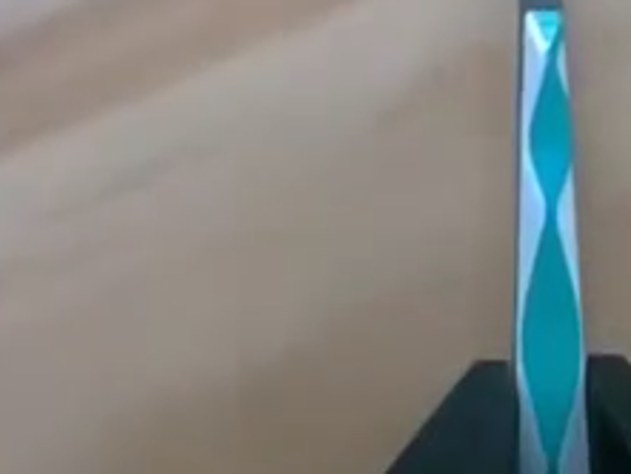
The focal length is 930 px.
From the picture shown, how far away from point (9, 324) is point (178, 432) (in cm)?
2.6

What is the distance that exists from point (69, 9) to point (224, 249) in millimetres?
41

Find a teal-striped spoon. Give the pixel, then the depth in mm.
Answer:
(543, 155), 103 mm

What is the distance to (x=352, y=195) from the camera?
0.111 m

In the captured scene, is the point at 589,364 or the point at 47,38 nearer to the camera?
the point at 589,364

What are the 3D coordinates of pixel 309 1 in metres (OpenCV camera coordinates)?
(0.000, -0.030, 0.120)

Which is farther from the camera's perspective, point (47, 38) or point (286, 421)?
point (47, 38)

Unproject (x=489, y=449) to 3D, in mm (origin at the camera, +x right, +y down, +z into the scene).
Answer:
(15, 18, 79)

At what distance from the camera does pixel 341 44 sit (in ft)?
0.385

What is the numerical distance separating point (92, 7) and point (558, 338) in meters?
0.075

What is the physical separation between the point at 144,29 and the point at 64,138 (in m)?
0.017

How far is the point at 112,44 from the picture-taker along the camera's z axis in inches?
4.95

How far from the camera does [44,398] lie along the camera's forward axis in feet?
0.370

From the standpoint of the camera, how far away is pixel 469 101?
4.35 inches

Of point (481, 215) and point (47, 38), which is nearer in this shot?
point (481, 215)

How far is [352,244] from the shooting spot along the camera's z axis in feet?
0.357

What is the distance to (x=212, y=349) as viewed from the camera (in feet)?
0.358

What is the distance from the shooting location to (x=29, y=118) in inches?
4.93
